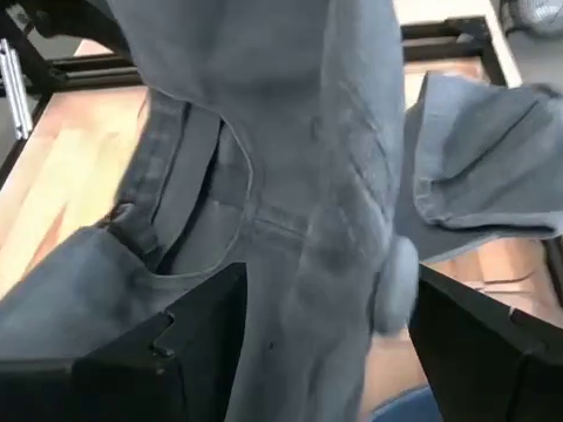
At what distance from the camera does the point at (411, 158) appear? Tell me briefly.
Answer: Approximately 38.9cm.
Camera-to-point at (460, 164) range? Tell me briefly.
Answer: Roughly 38.4cm from the viewpoint.
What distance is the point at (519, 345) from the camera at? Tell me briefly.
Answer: 5.9cm from the camera.
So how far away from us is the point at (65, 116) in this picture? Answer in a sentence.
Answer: That's 66.2cm.
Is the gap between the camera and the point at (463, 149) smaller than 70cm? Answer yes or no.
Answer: Yes.
